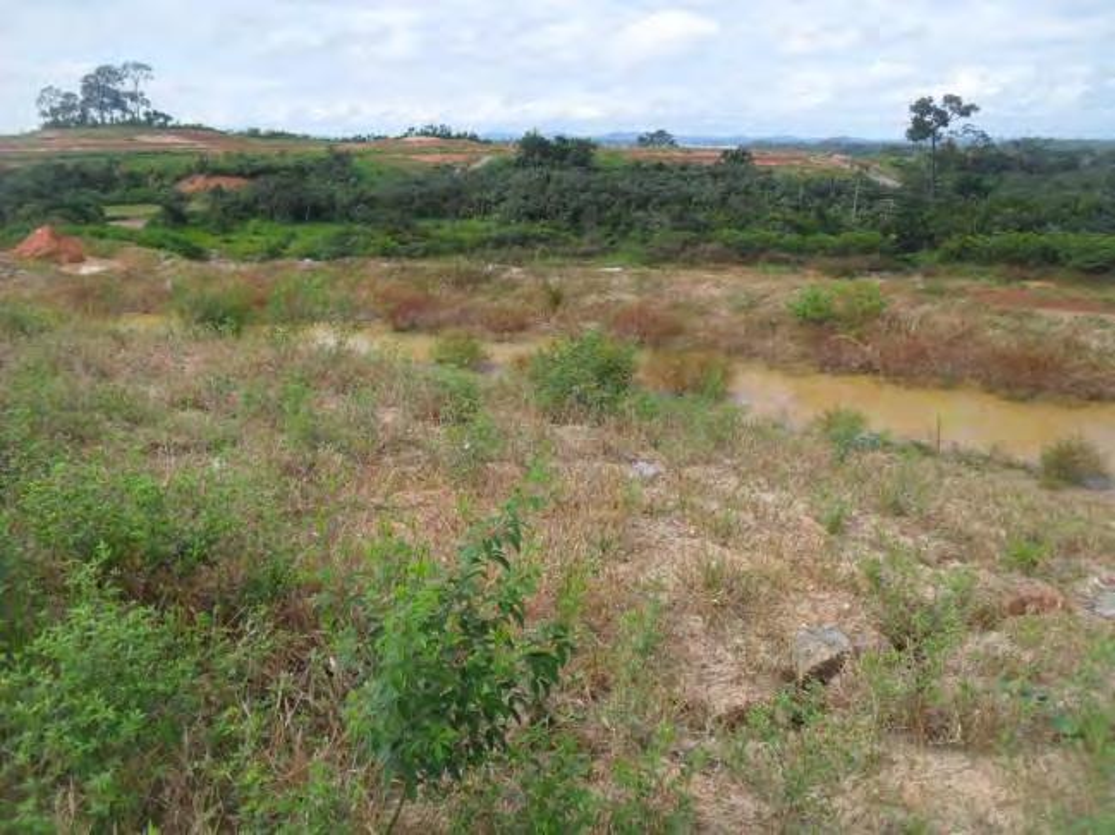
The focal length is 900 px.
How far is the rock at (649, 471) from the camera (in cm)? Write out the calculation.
Endpoints: (630, 468), (663, 472)
True size ~ 19.9 cm
Size in pixels = sqrt((663 - 630)**2 + (472 - 468)**2) = 33 px
Distance from the camera = focal length * true size / size in pixels = 900 * 19.9 / 33 = 542.7 cm
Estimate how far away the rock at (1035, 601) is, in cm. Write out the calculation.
Endpoints: (1006, 602), (1063, 597)
True size ~ 25.0 cm
Size in pixels = sqrt((1063 - 1006)**2 + (602 - 597)**2) = 57 px
Distance from the camera = focal length * true size / size in pixels = 900 * 25.0 / 57 = 394.7 cm
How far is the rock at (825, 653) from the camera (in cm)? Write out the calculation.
Endpoints: (791, 652), (851, 652)
True size ~ 21.8 cm
Size in pixels = 851 - 791 = 60 px
Distance from the camera = focal length * true size / size in pixels = 900 * 21.8 / 60 = 327.0 cm
